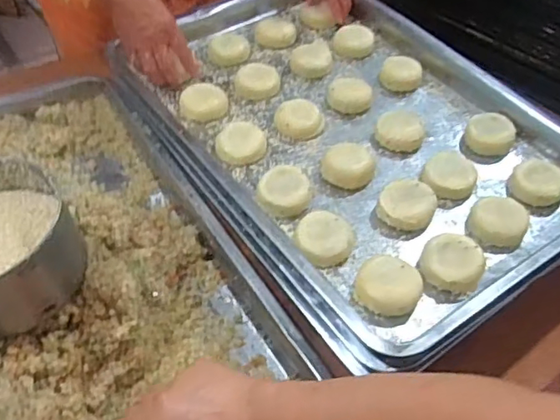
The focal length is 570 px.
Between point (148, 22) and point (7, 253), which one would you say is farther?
point (148, 22)

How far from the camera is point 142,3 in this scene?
698 mm

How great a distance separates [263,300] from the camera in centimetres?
55.3

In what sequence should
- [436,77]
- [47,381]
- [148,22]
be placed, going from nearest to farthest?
[47,381], [148,22], [436,77]

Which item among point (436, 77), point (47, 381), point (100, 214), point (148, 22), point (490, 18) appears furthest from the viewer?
point (490, 18)

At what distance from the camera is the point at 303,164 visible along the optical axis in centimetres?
67.2

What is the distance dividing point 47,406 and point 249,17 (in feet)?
2.081

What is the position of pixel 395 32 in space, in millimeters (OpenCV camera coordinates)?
(174, -268, 832)

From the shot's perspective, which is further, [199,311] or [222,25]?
[222,25]

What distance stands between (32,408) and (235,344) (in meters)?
0.189

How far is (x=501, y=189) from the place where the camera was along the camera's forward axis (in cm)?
64.9

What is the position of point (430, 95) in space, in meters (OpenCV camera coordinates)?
(0.210, -0.160, 0.768)

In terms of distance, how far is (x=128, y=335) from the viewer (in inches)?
20.49

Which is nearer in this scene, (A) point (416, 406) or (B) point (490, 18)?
(A) point (416, 406)

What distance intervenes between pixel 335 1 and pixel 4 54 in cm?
174.9

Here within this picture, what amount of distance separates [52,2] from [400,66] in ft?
1.931

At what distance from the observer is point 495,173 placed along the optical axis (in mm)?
677

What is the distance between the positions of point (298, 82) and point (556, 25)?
413mm

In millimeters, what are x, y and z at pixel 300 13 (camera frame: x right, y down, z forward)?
(34, -315, 893)

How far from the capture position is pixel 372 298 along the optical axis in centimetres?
52.2

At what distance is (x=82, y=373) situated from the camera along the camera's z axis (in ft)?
1.677

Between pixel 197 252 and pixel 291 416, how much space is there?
24.9cm

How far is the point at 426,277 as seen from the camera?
555 millimetres
